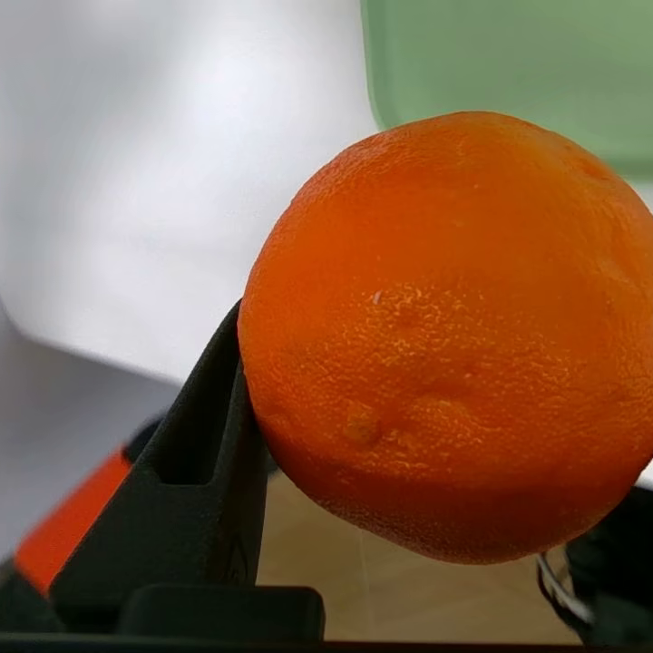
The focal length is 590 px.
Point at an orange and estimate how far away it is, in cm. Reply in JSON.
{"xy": [462, 336], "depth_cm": 6.9}
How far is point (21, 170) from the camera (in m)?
0.427
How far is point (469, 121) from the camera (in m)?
0.083
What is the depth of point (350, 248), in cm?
7.4
